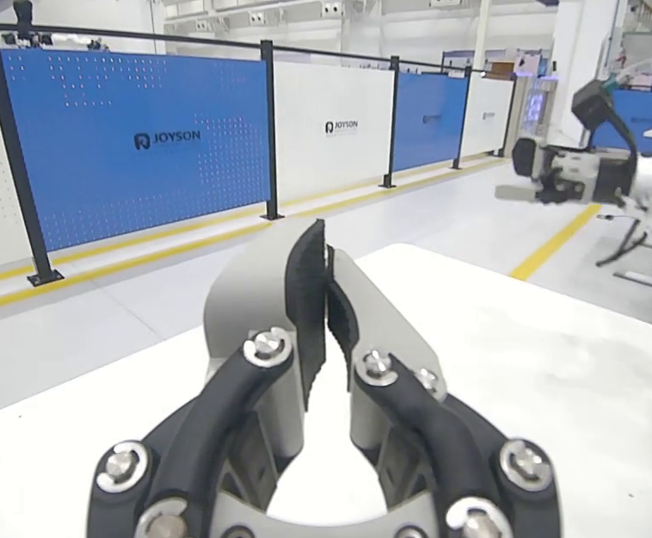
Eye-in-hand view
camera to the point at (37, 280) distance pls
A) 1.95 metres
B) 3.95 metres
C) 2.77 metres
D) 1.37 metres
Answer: A)
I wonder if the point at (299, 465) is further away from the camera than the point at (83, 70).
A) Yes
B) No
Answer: B)
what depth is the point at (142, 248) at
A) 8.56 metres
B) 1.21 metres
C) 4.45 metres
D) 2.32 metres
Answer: D)
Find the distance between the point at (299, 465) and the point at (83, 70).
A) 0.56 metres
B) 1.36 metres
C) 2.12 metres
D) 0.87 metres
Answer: C)
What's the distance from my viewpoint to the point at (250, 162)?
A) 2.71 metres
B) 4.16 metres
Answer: A)
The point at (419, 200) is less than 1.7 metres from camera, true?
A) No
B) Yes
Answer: A)
